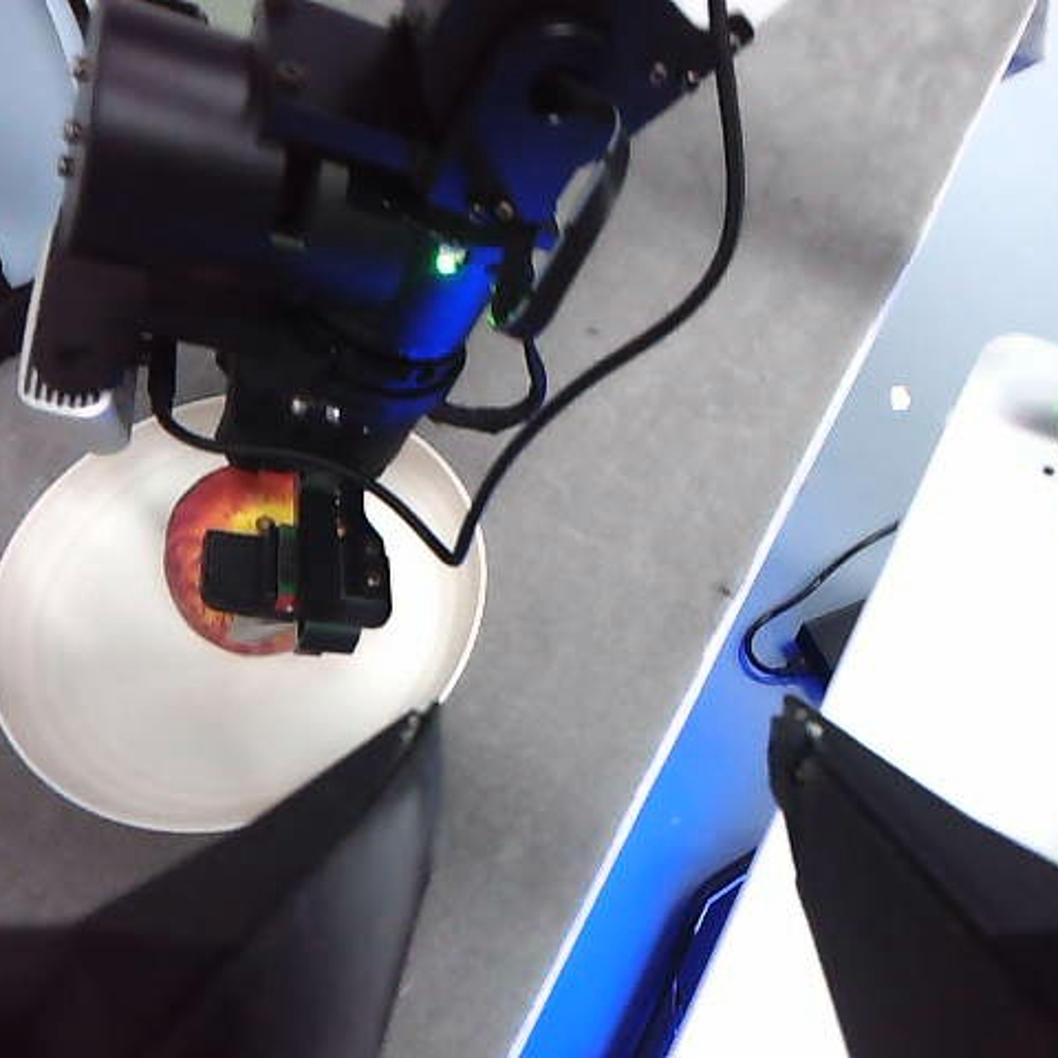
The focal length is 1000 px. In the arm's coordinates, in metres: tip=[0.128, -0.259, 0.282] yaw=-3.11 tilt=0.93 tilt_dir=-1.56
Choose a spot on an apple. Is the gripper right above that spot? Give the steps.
Apple: pixel (190, 538)
Spot straight below the gripper: (594, 1011)
Error right in the picture ~ -0.148 m
Error up in the picture ~ 0.144 m
Picture right, in the arm's axes = (cos(yaw), sin(yaw)) = (cos(-3.11), sin(-3.11)) = (-1.000, -0.032)
Picture up, in the arm's axes = (-sin(yaw), cos(yaw)) = (0.032, -1.000)
Move = error right * picture right + error up * picture up = -0.148 * (-1.000, -0.032) + 0.144 * (0.032, -1.000) = (0.153, -0.139) m
Goal = tip + move = (0.128, -0.259) + (0.153, -0.139) = (0.281, -0.398) m
Length of the move = sqrt(0.153**2 + (-0.139)**2) = 0.207 m
Lined up (within 0.02 m)? 0.207 >= 0.02, so no
